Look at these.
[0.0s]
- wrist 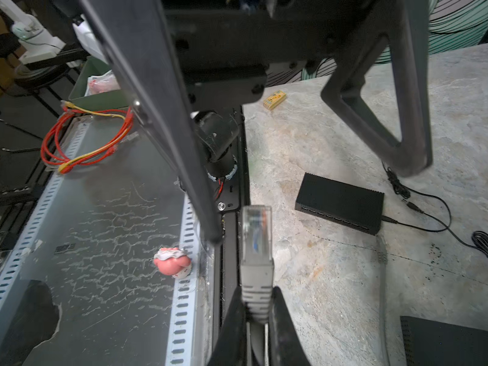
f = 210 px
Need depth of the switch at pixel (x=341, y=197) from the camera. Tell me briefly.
Looks like 35.1 centimetres.
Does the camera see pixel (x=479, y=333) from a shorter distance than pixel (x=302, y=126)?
Yes.
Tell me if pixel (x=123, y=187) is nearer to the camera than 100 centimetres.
Yes.
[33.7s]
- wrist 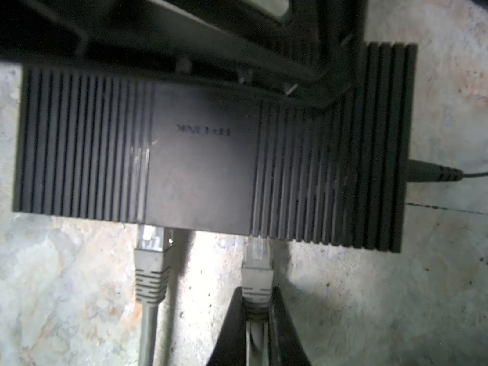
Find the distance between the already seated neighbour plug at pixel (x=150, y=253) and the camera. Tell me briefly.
8.8 centimetres or so.
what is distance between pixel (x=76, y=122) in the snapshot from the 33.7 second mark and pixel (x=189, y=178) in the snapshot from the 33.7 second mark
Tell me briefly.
Looks like 4.8 centimetres.
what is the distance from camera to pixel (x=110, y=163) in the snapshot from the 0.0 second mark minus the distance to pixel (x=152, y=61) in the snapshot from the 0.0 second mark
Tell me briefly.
Around 48.8 centimetres deeper.
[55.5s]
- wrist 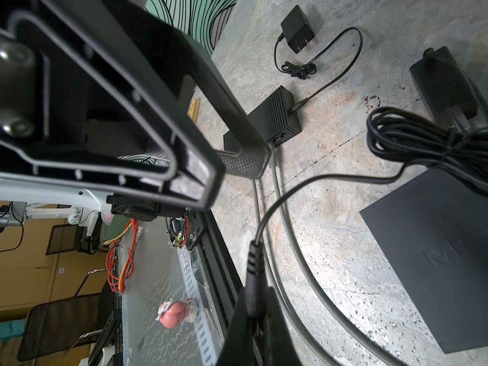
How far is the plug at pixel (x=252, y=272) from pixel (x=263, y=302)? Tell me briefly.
1.1 centimetres
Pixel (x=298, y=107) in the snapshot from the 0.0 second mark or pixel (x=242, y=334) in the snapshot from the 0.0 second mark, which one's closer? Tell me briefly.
Pixel (x=242, y=334) in the snapshot from the 0.0 second mark is in front.
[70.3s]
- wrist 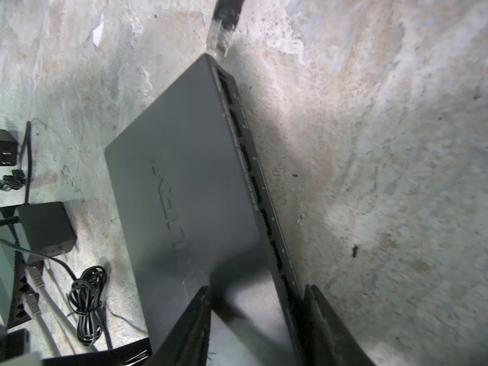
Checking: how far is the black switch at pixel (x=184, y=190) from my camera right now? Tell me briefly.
10.1 centimetres.
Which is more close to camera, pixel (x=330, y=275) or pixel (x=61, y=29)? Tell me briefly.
Pixel (x=330, y=275), by the look of it.
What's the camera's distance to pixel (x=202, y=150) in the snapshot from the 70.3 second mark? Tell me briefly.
Approximately 9.3 centimetres.
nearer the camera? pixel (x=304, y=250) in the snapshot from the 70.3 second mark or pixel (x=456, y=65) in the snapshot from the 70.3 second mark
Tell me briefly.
Pixel (x=456, y=65) in the snapshot from the 70.3 second mark is in front.
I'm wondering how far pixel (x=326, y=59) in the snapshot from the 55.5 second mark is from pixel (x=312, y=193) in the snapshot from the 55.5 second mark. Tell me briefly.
17.2 centimetres
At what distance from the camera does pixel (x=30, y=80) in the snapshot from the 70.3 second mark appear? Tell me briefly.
27.1 centimetres, roughly.
